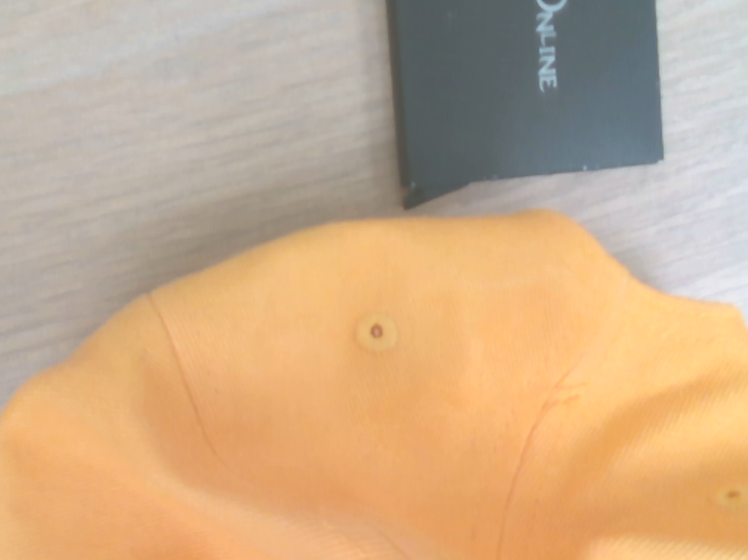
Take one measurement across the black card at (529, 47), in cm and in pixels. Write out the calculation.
True size ~ 6.0 cm
Opposite edges: (391, 55), (656, 41)
Size in the image = sqrt((656 - 391)**2 + (55 - 41)**2) = 265 px
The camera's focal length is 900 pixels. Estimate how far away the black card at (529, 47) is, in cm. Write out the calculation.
Distance = focal length * true size / size in the image = 900 * 6.0 / 265 = 20.4 cm
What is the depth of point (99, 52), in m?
0.201
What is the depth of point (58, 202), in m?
0.205
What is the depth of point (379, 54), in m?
0.205
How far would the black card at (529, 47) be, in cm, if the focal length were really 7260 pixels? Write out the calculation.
Distance = focal length * true size / size in the image = 7260 * 6.0 / 265 = 164.4 cm
